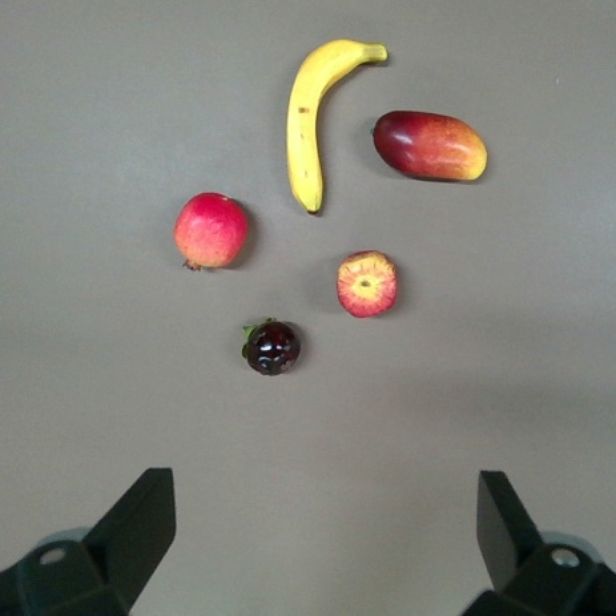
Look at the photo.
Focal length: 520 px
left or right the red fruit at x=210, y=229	left
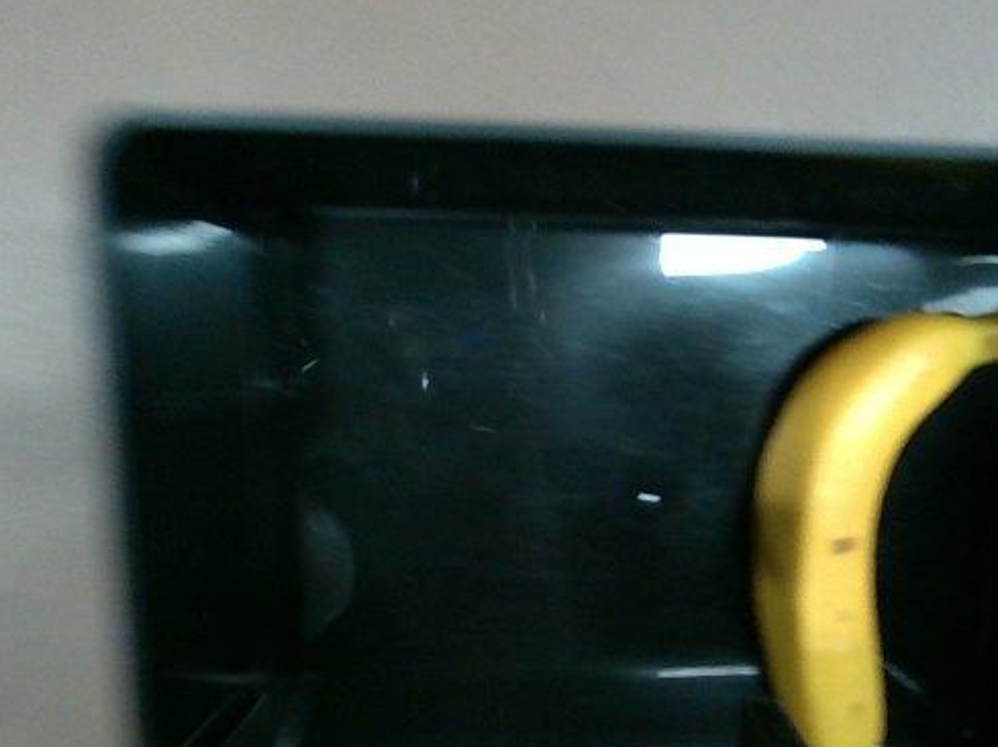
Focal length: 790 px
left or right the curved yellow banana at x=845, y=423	right
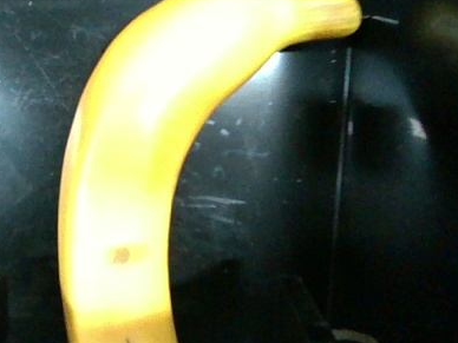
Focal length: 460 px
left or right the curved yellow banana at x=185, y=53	right
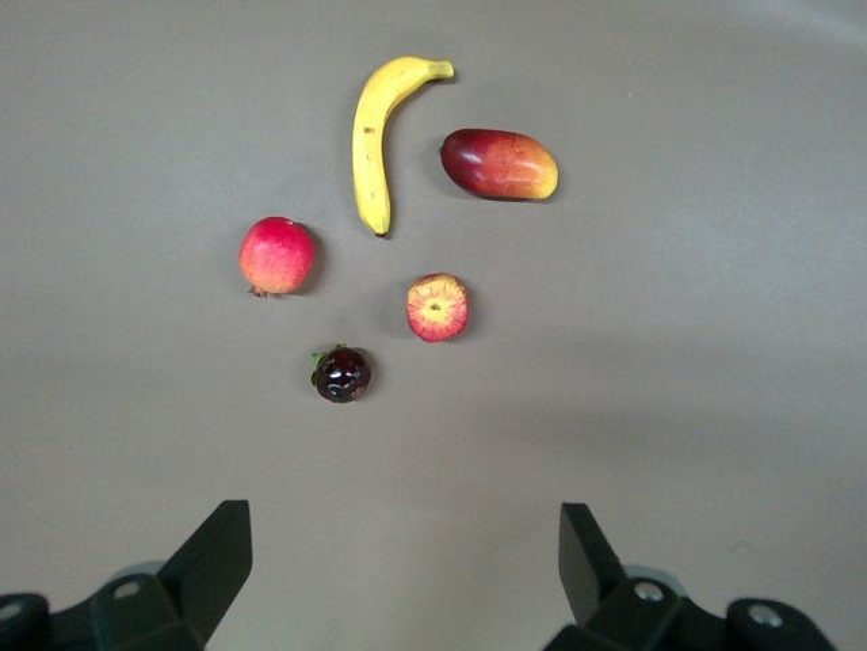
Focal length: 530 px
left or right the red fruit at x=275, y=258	left
